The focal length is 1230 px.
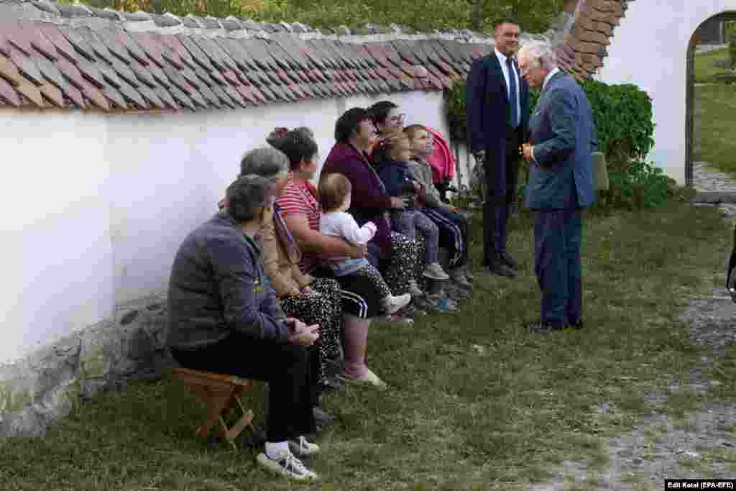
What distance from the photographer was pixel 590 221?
1306 cm

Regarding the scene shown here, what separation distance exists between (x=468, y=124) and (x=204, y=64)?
10.3 ft

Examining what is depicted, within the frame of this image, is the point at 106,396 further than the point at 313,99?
No

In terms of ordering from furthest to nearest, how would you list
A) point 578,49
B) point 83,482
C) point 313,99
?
point 578,49
point 313,99
point 83,482

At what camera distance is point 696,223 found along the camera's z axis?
1345 centimetres

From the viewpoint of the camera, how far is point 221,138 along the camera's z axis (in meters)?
7.82

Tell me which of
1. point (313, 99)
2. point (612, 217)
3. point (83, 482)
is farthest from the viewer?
point (612, 217)

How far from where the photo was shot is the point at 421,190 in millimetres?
9102

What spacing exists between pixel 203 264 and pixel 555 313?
3.48 meters

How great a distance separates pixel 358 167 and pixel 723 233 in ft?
20.9

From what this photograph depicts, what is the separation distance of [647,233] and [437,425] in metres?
6.82

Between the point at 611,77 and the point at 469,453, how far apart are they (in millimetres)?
11442

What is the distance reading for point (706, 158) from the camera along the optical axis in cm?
2241

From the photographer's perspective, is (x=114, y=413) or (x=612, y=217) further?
(x=612, y=217)

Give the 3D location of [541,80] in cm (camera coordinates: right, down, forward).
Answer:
(117, -111, 829)

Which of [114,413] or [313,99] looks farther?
[313,99]

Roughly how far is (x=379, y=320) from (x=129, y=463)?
3.21 m

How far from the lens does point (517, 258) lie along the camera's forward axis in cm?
1095

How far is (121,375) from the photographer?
22.1ft

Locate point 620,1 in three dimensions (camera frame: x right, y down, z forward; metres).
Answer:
(3.37, -3.26, 16.44)

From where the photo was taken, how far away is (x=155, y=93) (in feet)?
22.4

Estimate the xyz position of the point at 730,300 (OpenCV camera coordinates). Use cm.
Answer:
(284, 43, 965)

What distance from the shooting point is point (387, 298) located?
7.14 m
